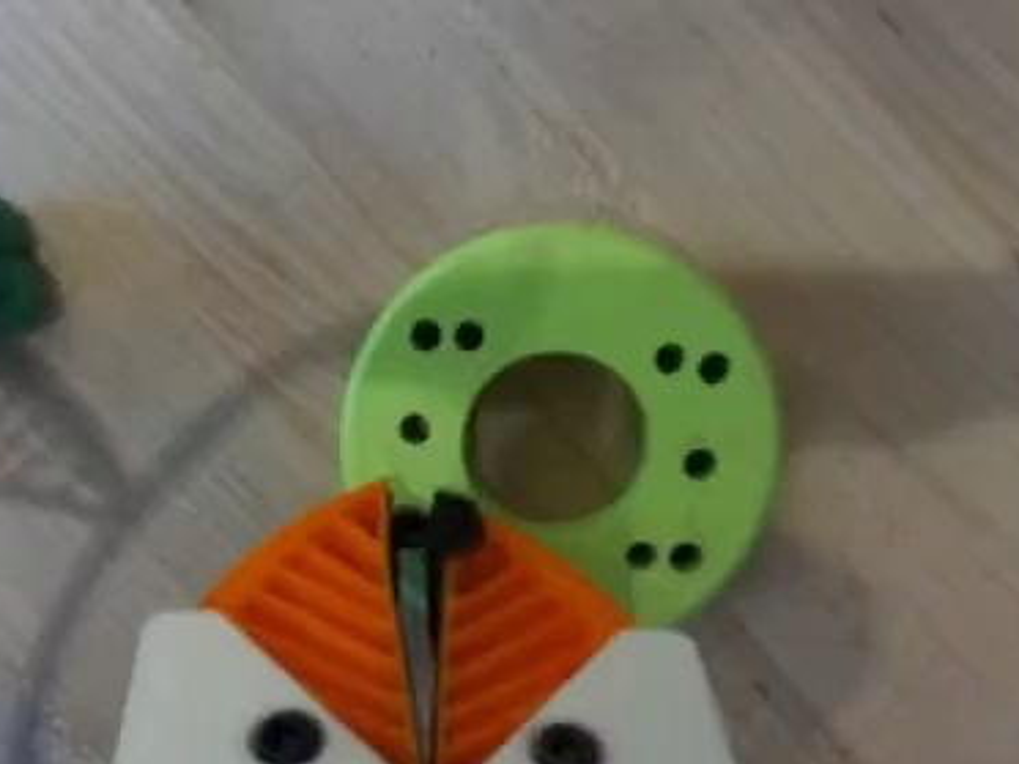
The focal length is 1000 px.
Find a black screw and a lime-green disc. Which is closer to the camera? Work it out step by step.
Black screw: pixel (288, 737), depth ~ 14.2 cm
Lime-green disc: pixel (568, 288), depth ~ 18.6 cm
Comparison: 14.2 < 18.6
Closer to the camera: black screw
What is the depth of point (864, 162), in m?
0.20
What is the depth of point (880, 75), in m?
0.20
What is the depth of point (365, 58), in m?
0.21
